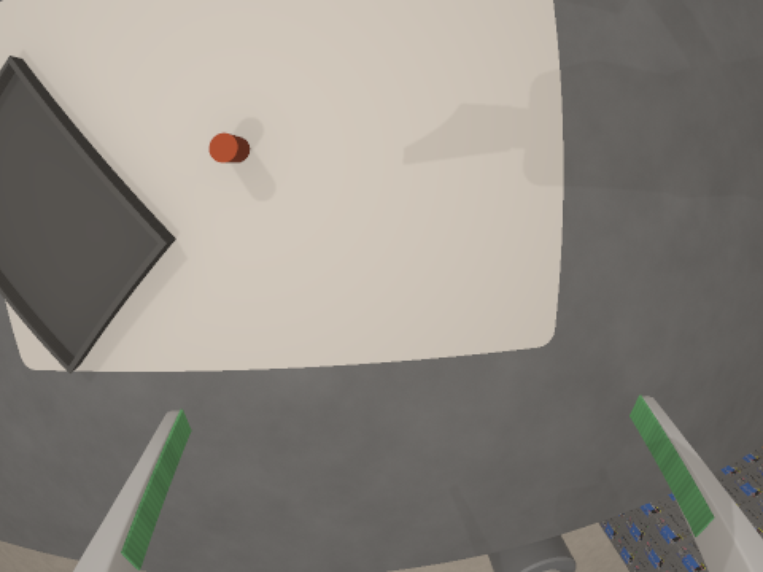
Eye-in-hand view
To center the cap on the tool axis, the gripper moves 0.088 m left and 0.032 m up.
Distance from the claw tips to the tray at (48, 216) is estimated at 0.300 m.
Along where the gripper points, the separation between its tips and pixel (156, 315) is 0.163 m.
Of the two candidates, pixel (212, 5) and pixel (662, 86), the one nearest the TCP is pixel (212, 5).
